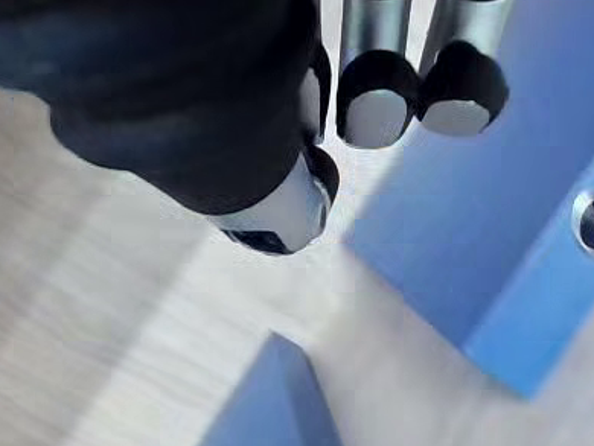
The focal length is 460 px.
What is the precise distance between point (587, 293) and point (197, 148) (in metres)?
0.190

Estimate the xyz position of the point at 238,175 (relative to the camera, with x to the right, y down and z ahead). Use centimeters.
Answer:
(-1.0, -0.8, 7.7)

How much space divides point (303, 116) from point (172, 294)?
0.317 meters

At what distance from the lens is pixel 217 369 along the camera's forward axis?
1.341 ft

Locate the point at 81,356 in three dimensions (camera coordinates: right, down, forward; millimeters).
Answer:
(-175, 108, 380)

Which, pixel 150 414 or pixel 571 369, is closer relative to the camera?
pixel 571 369

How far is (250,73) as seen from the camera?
0.059 m

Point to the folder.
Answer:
[582, 110]

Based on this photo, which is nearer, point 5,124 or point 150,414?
point 5,124

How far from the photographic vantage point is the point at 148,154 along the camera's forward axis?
0.208ft

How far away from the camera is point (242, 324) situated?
403 millimetres

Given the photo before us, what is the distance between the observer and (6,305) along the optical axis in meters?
0.352

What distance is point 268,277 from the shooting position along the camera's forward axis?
1.295ft

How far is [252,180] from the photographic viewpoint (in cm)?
8.1

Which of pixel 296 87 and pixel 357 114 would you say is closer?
pixel 296 87

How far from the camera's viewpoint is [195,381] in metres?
0.408

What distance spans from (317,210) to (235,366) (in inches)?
12.78

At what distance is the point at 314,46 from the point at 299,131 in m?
0.017
